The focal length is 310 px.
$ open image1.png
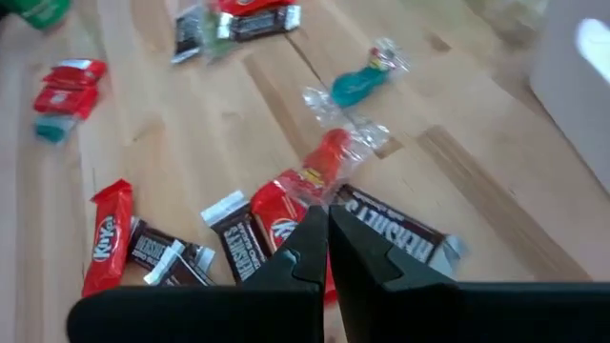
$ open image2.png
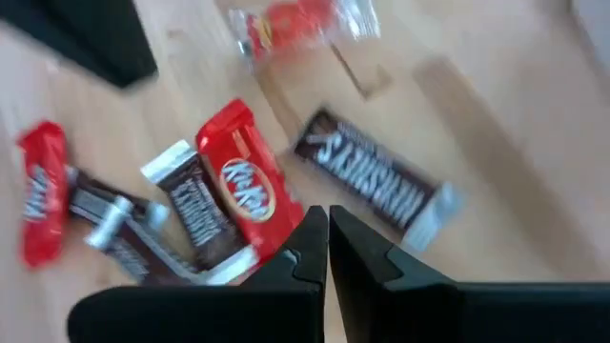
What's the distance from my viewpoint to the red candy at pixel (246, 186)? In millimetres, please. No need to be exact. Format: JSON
{"estimate_mm": 155}
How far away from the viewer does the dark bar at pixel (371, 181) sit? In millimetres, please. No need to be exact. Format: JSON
{"estimate_mm": 143}
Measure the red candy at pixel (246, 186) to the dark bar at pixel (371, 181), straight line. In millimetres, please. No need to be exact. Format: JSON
{"estimate_mm": 61}
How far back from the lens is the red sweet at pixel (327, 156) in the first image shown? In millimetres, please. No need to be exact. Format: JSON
{"estimate_mm": 206}
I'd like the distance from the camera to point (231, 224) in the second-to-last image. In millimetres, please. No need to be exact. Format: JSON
{"estimate_mm": 203}
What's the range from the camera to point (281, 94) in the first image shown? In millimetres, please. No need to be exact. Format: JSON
{"estimate_mm": 245}
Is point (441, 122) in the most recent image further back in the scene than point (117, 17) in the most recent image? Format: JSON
{"estimate": true}
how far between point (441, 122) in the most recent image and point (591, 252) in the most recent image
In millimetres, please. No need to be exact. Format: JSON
{"estimate_mm": 77}
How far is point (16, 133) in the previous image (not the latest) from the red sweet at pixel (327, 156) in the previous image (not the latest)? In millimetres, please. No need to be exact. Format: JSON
{"estimate_mm": 364}
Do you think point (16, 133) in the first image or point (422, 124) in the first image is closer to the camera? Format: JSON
{"estimate": "point (422, 124) in the first image"}
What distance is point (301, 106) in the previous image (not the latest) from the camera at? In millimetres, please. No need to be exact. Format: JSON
{"estimate_mm": 234}
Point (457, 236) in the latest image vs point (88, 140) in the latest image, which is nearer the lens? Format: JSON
{"estimate": "point (457, 236) in the latest image"}
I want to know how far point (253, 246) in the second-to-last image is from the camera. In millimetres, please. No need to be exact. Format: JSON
{"estimate_mm": 193}
